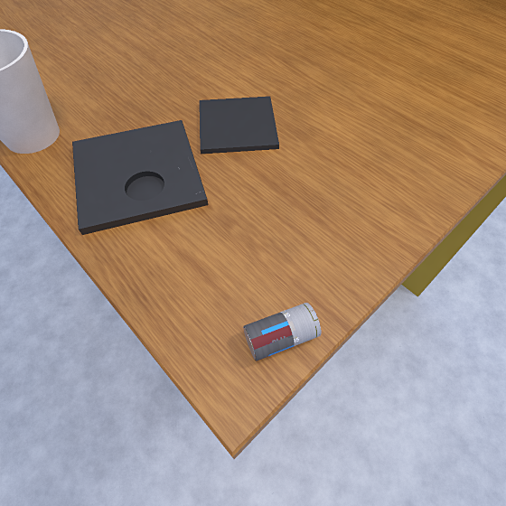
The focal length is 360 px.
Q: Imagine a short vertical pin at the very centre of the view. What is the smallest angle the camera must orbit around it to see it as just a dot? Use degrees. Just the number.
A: 32
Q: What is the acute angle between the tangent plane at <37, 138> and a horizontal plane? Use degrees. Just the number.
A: 82
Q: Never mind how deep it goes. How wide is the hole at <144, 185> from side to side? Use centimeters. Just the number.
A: 3.7
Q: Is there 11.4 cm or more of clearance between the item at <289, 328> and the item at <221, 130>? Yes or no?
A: Yes
